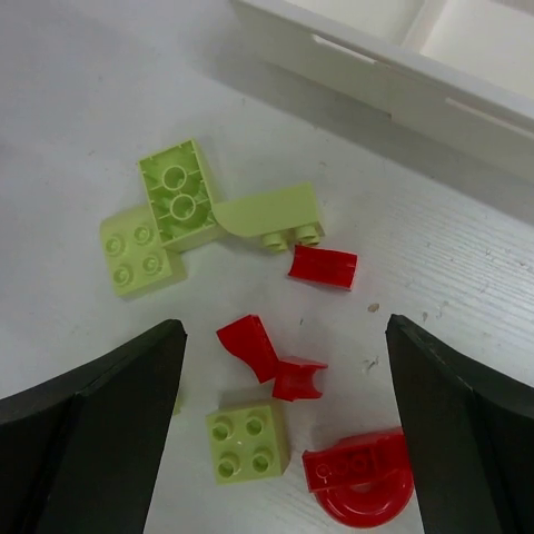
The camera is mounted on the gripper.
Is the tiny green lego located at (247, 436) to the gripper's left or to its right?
left
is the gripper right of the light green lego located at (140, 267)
yep
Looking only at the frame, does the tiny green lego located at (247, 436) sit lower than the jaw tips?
yep
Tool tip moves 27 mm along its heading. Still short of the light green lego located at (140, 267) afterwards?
yep
